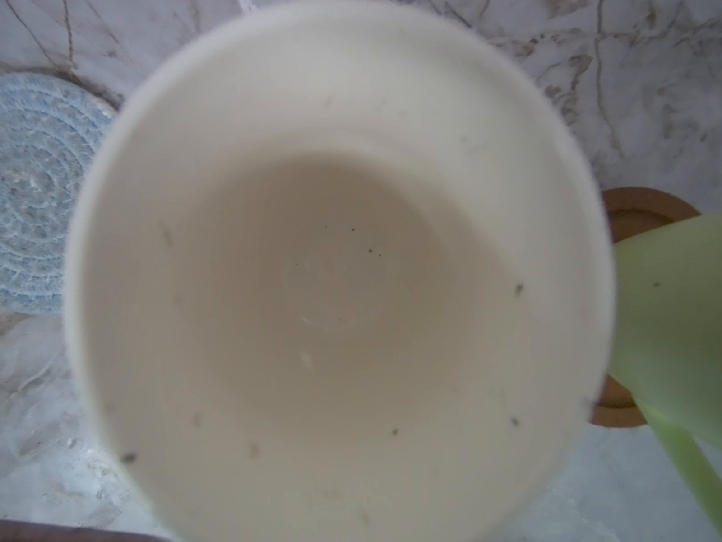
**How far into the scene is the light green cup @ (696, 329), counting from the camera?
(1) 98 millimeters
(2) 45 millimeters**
1

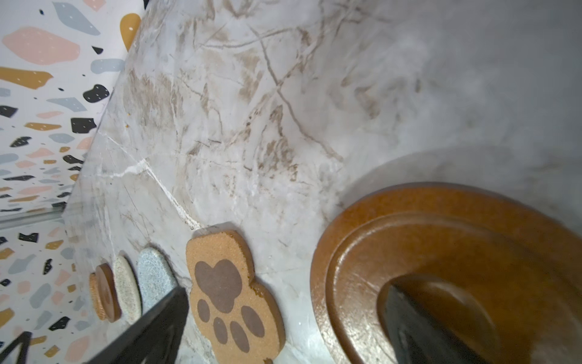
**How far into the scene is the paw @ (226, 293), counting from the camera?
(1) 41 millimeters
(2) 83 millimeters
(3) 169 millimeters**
3

